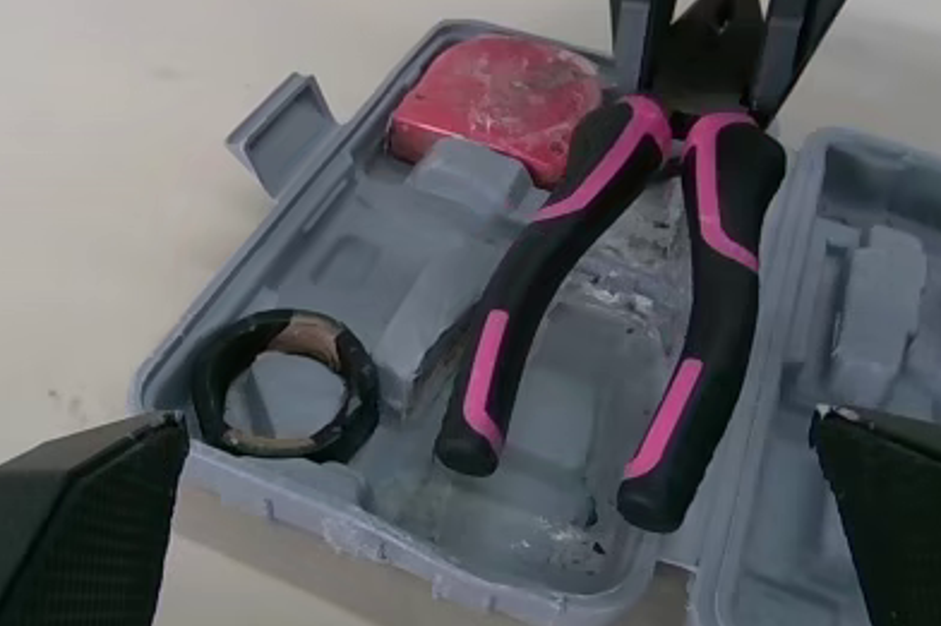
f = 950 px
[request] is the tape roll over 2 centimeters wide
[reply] Yes.
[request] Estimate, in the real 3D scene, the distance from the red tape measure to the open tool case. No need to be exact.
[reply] Looks like 16 centimeters.
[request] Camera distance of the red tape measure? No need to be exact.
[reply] The depth is 29 centimeters.
